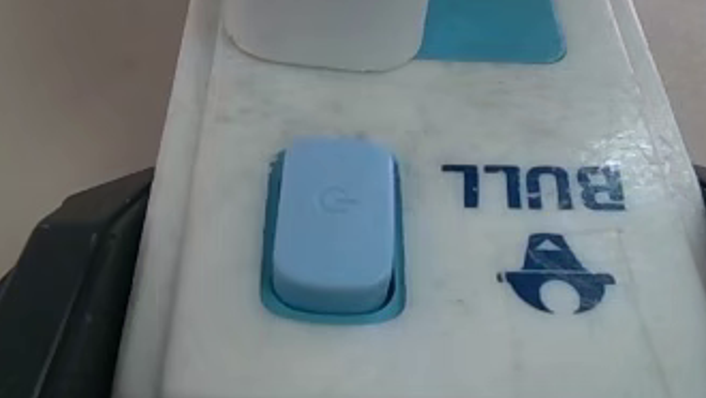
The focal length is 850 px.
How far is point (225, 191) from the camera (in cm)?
8.5
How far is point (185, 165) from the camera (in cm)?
8.8
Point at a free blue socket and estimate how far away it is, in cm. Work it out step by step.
Pixel: (334, 236)
Edge pixels: (277, 222), (395, 231)
Apparent span = √((395 - 277)² + (231 - 222)²) = 118 px
Real span ≈ 1.1 cm
Distance from the camera = focal length × real span / apparent span = 850 × 1.1 / 118 = 7.9 cm
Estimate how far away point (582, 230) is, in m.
0.08
